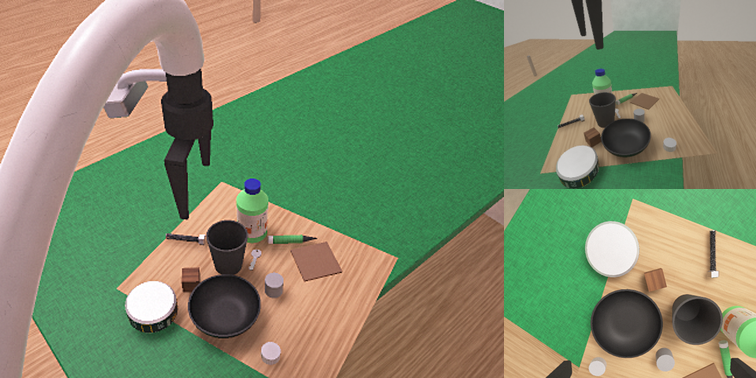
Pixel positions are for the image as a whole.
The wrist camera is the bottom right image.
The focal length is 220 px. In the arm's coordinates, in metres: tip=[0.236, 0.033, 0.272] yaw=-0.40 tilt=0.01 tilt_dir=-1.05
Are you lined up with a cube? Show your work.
Cube: at (655, 279)
Going straight down, the gripper lands at: (644, 298)
Error right in the picture ≈ 0.017 m
Error up in the picture ≈ 0.033 m
Picture right, in the arm's axes = (cos(yaw), sin(yaw)) = (cos(-0.40), sin(-0.40)) = (0.921, -0.389)
Picture up, in the arm's axes = (-sin(yaw), cos(yaw)) = (0.389, 0.921)
Move = error right × picture right + error up × picture up = 0.017 × (0.921, -0.389) + 0.033 × (0.389, 0.921) = (0.028, 0.024) m
New position = tip + move = (0.236, 0.033) + (0.028, 0.024) = (0.264, 0.057) m
Length of the move = √(0.028² + 0.024²) = 0.037 m
Lined up (within 0.02 m)? 0.037 ≥ 0.02, so no
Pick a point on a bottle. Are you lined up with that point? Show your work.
Bottle: at (753, 334)
Going straight down, the gripper lands at: (644, 298)
Error right in the picture ≈ 0.148 m
Error up in the picture ≈ -0.037 m
Picture right, in the arm's axes = (cos(yaw), sin(yaw)) = (cos(-0.40), sin(-0.40)) = (0.921, -0.389)
Picture up, in the arm's axes = (-sin(yaw), cos(yaw)) = (0.389, 0.921)
Move = error right × picture right + error up × picture up = 0.148 × (0.921, -0.389) + (-0.037) × (0.389, 0.921) = (0.122, -0.092) m
New position = tip + move = (0.236, 0.033) + (0.122, -0.092) = (0.358, -0.059) m
Length of the move = √(0.122² + (-0.092)²) = 0.153 m
Lined up (within 0.02 m)? 0.153 ≥ 0.02, so no
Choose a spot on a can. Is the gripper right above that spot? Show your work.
Can: at (611, 249)
Going straight down, the gripper lands at: (644, 298)
Error right in the picture ≈ -0.050 m
Error up in the picture ≈ 0.082 m
Picture right, in the arm's axes = (cos(yaw), sin(yaw)) = (cos(-0.40), sin(-0.40)) = (0.921, -0.389)
Picture up, in the arm's axes = (-sin(yaw), cos(yaw)) = (0.389, 0.921)
Move = error right × picture right + error up × picture up = -0.050 × (0.921, -0.389) + 0.082 × (0.389, 0.921) = (-0.014, 0.095) m
New position = tip + move = (0.236, 0.033) + (-0.014, 0.095) = (0.222, 0.128) m
Length of the move = √((-0.014)² + 0.095²) = 0.096 m
Lined up (within 0.02 m)? 0.096 ≥ 0.02, so no
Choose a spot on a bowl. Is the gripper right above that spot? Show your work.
Bowl: at (626, 323)
Going straight down, the gripper lands at: (644, 298)
Error right in the picture ≈ -0.034 m
Error up in the picture ≈ -0.048 m
Picture right, in the arm's axes = (cos(yaw), sin(yaw)) = (cos(-0.40), sin(-0.40)) = (0.921, -0.389)
Picture up, in the arm's axes = (-sin(yaw), cos(yaw)) = (0.389, 0.921)
Move = error right × picture right + error up × picture up = -0.034 × (0.921, -0.389) + (-0.048) × (0.389, 0.921) = (-0.050, -0.031) m
New position = tip + move = (0.236, 0.033) + (-0.050, -0.031) = (0.186, 0.002) m
Length of the move = √((-0.050)² + (-0.031)²) = 0.059 m
Lined up (within 0.02 m)? 0.059 ≥ 0.02, so no
